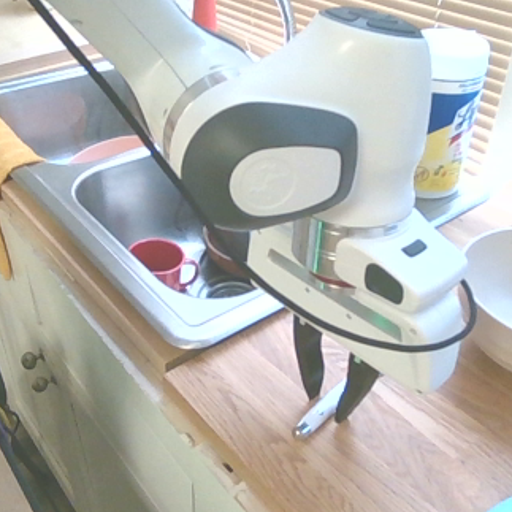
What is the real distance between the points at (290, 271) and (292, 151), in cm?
18.1
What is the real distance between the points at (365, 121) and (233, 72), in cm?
8.6
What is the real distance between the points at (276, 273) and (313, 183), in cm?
17.8
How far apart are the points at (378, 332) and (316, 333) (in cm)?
9.6
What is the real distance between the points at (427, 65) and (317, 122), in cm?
8.2
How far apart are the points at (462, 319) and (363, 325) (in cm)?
7.1
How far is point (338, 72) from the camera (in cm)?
36.9
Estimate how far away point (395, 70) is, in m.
0.372
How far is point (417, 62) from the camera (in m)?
0.376
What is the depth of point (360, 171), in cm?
40.2
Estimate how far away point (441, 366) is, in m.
0.443
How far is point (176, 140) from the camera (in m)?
0.383
